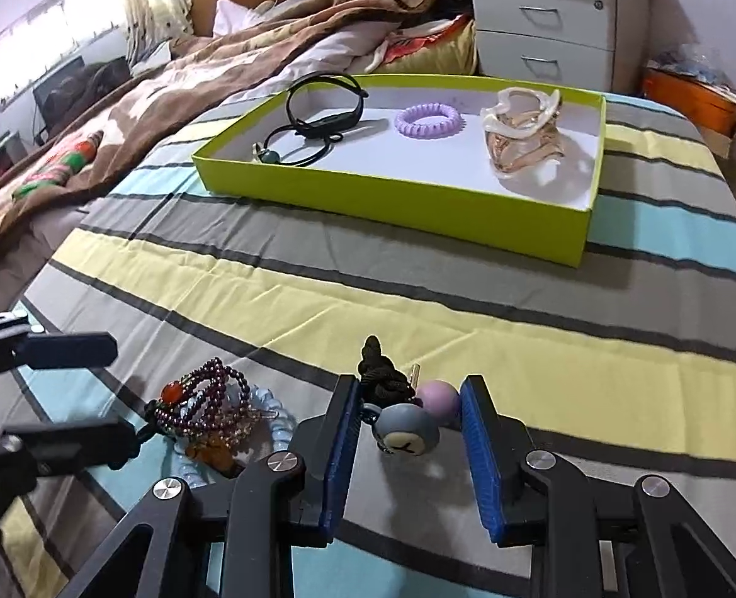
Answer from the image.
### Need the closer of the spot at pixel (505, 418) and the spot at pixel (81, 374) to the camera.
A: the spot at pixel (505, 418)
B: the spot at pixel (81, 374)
A

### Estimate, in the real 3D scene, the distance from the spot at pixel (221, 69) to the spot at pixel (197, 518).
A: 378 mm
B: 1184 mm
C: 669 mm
B

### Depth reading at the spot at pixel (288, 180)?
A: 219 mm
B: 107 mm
A

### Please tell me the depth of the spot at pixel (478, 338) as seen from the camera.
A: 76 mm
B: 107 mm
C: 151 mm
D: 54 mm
C

